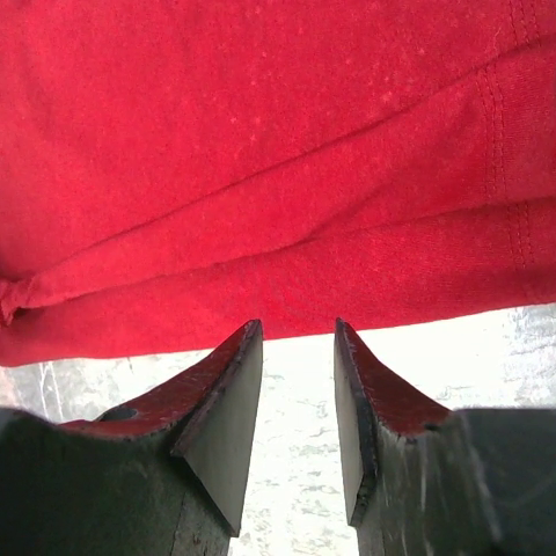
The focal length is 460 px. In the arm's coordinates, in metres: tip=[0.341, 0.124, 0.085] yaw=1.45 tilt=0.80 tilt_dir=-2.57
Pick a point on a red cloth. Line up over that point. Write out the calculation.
Red cloth: pixel (162, 173)
Going straight down, the gripper lands at: (388, 279)
Offset right in the picture ≈ -0.144 m
Offset up in the picture ≈ 0.043 m
Picture right, in the arm's axes = (cos(yaw), sin(yaw)) = (cos(1.45), sin(1.45)) = (0.121, 0.993)
Picture up, in the arm's axes = (-sin(yaw), cos(yaw)) = (-0.993, 0.121)
Move = offset right * picture right + offset up * picture up = -0.144 * (0.121, 0.993) + 0.043 * (-0.993, 0.121) = (-0.060, -0.138) m
Target = tip + move = (0.341, 0.124) + (-0.060, -0.138) = (0.281, -0.014) m
Length of the move = sqrt((-0.060)^2 + (-0.138)^2) = 0.150 m
Lined up to begin with (within 0.02 m)? 0.150 >= 0.02, so no
